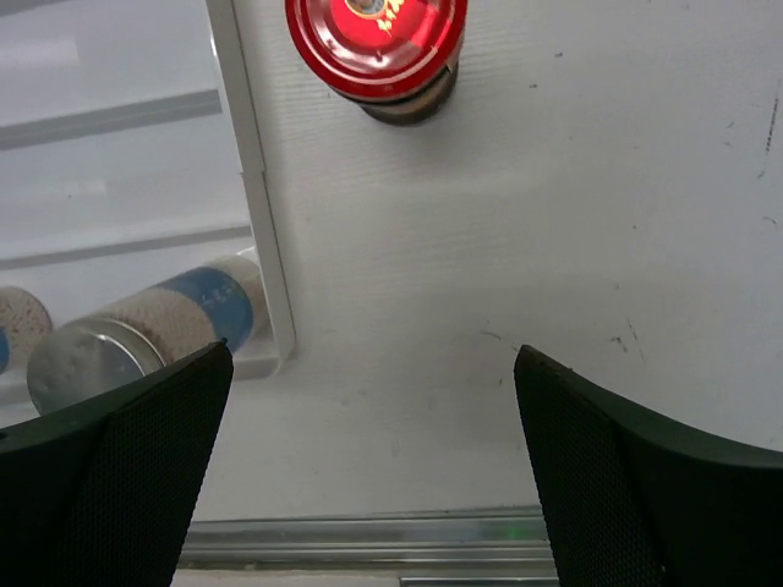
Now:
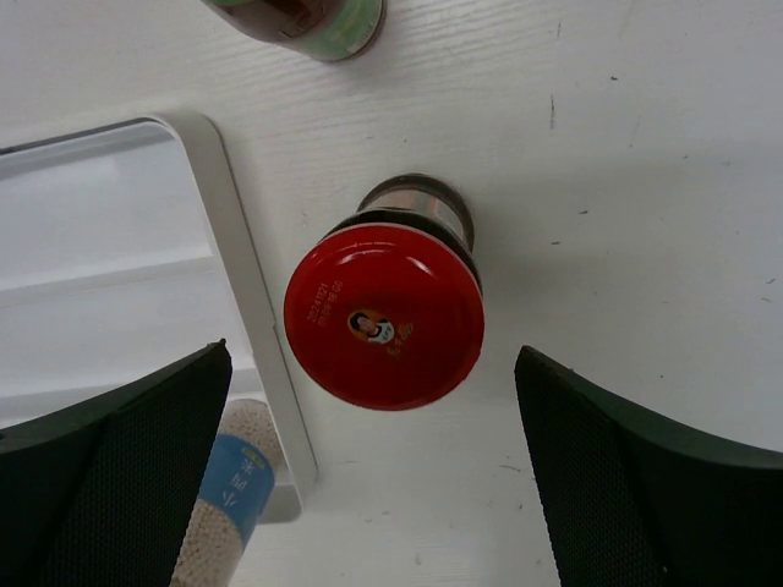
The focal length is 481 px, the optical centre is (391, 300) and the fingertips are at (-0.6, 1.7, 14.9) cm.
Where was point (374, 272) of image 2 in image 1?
out of view
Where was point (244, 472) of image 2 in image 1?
[223, 291]
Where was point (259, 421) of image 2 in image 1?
[243, 269]
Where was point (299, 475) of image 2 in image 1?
[279, 335]
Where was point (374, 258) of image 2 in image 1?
out of view
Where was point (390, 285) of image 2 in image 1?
out of view
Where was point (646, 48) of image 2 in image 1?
out of view
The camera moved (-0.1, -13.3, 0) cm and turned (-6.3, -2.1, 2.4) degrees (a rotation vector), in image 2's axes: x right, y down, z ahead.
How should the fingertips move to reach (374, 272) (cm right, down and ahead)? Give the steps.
In image 1: out of view, so can't triangulate
Estimated depth ≈ 14.8 cm
Right of the camera = (x - centre x) × depth / focal length = (374 - 391) × 14.8 / 481 = -0.5 cm
Down from the camera = (y - centre y) × depth / focal length = (272 - 300) × 14.8 / 481 = -0.9 cm
Offset = (right, down, depth) - fingertips = (-0.5, -0.9, 14.8) - (-0.6, 1.7, 14.9) = (0.1, -2.6, -0.1) cm
Would closing now pinch that exact spot? no
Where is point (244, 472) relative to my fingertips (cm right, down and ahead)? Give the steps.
In image 1: (223, 291)
Lens distortion: small
Without the rotation = (223, 291) rotated by (6.3, 2.1, -2.4) degrees = (240, 245)
Shift in y = 245 - 472 = -227 px
Pixels from centre = 245 - 300 = -55 px
Depth = (focal length × move down - pixels from centre × move ahead) / shift = (481 × (-13.3) - (-55) × 0) / (-227) = (-6397.3 - 0) / (-227) = -6397.3 / (-227) = 28.2 cm
Right of the camera = (x - centre x) × depth / focal length = (244 - 391) × 28.2 / 481 = -8.6 cm
Down from the camera = (y - centre y) × depth / focal length = (472 - 300) × 28.2 / 481 = 10.1 cm
Offset = (right, down, depth) - fingertips = (-8.6, 10.1, 28.2) - (-0.6, 1.7, 14.9) = (-8.0, 8.4, 13.3) cm
Would closing now pinch that exact spot? no
